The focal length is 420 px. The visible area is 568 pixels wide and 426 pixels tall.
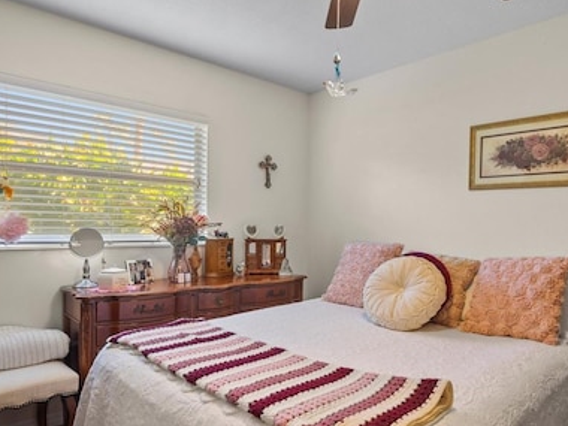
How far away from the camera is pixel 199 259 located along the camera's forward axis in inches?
130

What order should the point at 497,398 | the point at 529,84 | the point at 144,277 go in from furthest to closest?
the point at 144,277
the point at 529,84
the point at 497,398

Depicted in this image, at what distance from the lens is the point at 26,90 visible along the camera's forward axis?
9.13ft

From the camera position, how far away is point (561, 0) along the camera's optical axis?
2.18 metres

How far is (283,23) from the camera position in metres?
2.68

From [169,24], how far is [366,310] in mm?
2129

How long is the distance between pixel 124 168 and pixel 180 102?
25.1 inches

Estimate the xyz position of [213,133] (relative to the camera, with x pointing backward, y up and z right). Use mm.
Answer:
(-3501, 612, -527)

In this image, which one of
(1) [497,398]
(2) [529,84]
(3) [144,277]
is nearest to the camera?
(1) [497,398]

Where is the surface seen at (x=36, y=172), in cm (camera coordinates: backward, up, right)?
(-282, 23, -146)

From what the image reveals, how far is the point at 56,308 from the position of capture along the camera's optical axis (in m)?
2.80

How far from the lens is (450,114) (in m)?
2.88

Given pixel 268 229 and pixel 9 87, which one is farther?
pixel 268 229

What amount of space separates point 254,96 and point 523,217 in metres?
2.36

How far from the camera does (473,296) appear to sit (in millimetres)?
2062

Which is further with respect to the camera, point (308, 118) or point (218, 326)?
point (308, 118)

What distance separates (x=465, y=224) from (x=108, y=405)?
229 cm

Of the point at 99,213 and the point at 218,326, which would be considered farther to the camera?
the point at 99,213

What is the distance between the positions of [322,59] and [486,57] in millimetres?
1161

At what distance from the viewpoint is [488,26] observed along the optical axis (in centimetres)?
251

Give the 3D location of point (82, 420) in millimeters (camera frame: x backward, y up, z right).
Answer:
(-1739, -827, -777)

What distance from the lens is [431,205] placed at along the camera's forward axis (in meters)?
2.97

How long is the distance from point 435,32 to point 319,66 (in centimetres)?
98
